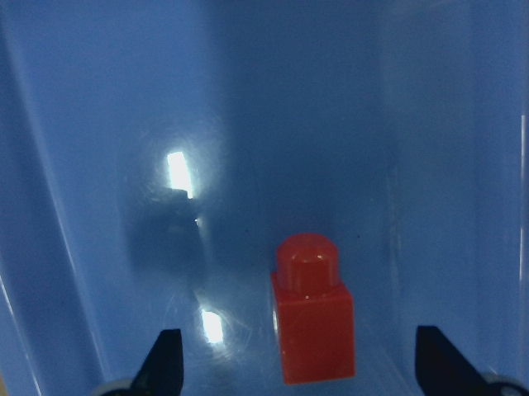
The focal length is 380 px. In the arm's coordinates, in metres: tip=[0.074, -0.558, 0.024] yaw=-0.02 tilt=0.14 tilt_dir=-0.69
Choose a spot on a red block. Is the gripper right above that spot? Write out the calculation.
Red block: pixel (312, 299)
Going straight down, the gripper lands at: (296, 336)
Error right in the image ≈ 0.008 m
Error up in the image ≈ 0.016 m
Image right, in the arm's axes = (cos(yaw), sin(yaw)) = (cos(-0.02), sin(-0.02)) = (1.000, -0.020)
Image up, in the arm's axes = (-sin(yaw), cos(yaw)) = (0.020, 1.000)
Move = error right × image right + error up × image up = 0.008 × (1.000, -0.020) + 0.016 × (0.020, 1.000) = (0.008, 0.016) m
Goal = tip + move = (0.074, -0.558) + (0.008, 0.016) = (0.082, -0.542) m
Distance to move = √(0.008² + 0.016²) = 0.018 m
Lined up (within 0.02 m)? 0.018 < 0.02, so yes
